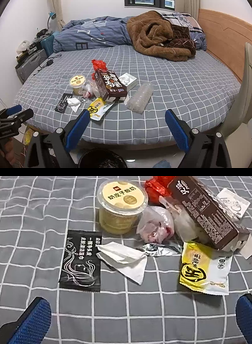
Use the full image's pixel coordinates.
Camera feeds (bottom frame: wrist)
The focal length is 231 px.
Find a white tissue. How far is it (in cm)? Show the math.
Position in the image: (124, 259)
Edge pixels: (97, 246), (144, 270)
Apparent span = √((144 - 97)² + (270 - 246)²) = 53 px
True span ≈ 8.1 cm
Distance = focal length × true span / apparent span = 231 × 8.1 / 53 = 35.3 cm
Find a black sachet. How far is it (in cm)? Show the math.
Position in the image: (80, 266)
Edge pixels: (62, 258), (100, 262)
Apparent span = √((100 - 62)² + (262 - 258)²) = 38 px
True span ≈ 6.0 cm
Distance = focal length × true span / apparent span = 231 × 6.0 / 38 = 36.5 cm
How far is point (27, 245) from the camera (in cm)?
35.5
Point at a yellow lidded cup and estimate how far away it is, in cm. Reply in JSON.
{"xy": [122, 208], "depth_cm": 36.3}
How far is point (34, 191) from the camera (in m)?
0.456
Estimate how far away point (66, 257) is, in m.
0.342
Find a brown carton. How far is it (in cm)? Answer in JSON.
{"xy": [208, 216], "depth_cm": 36.1}
